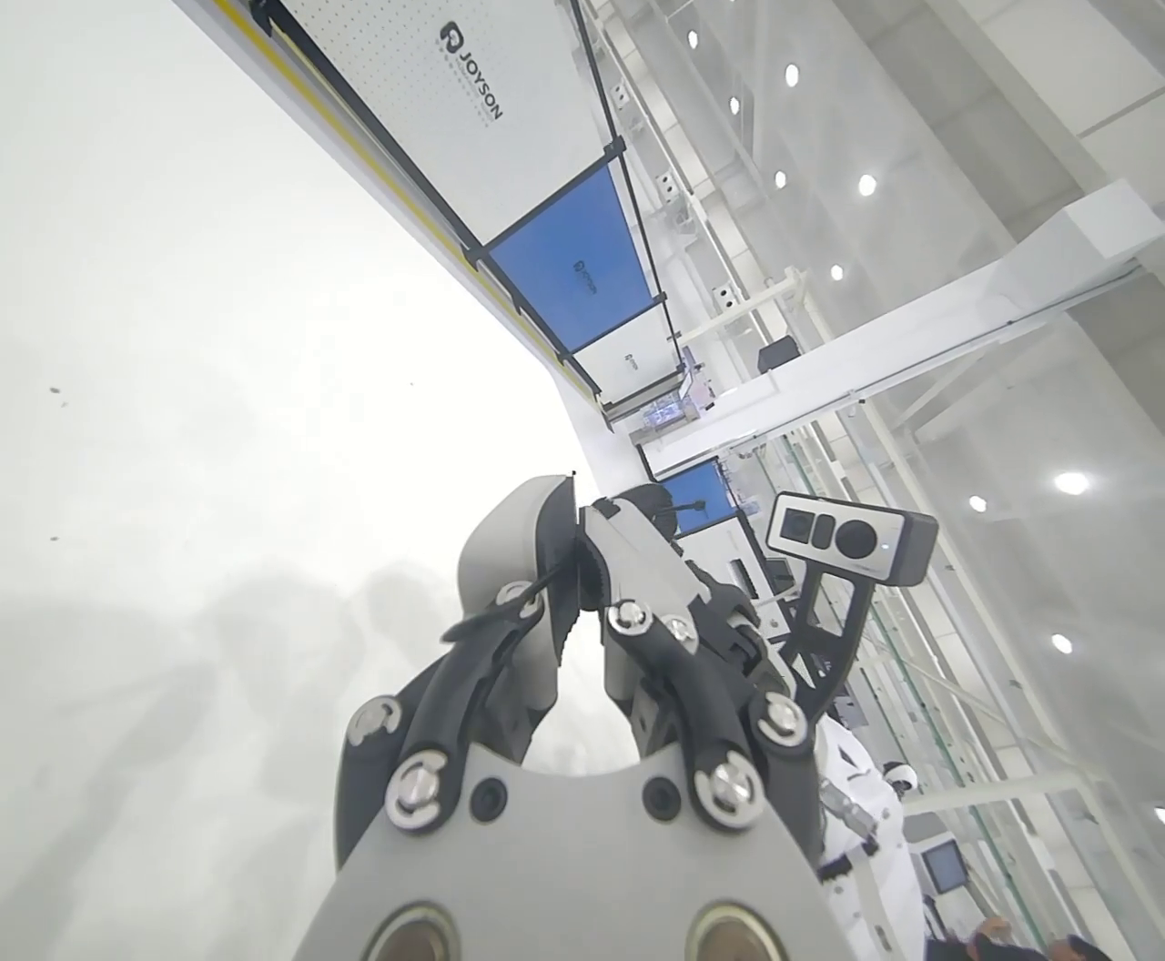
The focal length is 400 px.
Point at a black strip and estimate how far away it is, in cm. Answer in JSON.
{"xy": [616, 145], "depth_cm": 166.0}
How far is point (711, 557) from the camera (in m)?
1.096
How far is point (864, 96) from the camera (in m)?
3.183
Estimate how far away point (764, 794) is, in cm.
6.2
